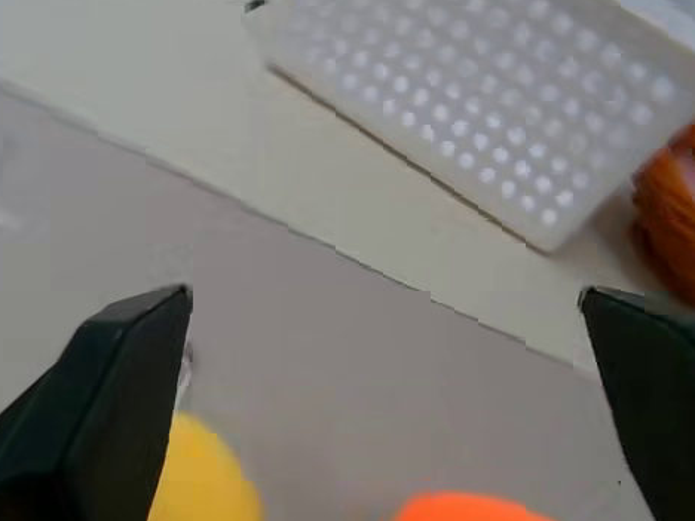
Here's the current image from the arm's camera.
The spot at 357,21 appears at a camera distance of 14.0 inches.
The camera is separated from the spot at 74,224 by 8.7 inches.
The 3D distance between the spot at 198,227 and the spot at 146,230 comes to 0.9 inches.
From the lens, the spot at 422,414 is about 9.0 inches away.
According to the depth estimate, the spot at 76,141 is 10.1 inches from the camera.
